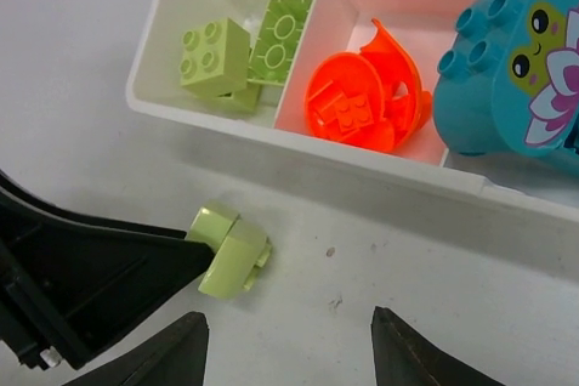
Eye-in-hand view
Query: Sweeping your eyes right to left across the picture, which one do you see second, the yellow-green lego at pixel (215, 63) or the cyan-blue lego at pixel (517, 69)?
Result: the yellow-green lego
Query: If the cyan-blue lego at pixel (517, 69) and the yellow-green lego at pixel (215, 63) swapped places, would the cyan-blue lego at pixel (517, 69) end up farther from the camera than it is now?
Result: yes
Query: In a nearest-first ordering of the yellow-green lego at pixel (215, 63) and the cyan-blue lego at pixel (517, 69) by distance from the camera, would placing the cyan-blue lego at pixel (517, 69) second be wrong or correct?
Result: wrong
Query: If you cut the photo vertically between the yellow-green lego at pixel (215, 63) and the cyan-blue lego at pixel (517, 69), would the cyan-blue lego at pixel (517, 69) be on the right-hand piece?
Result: yes
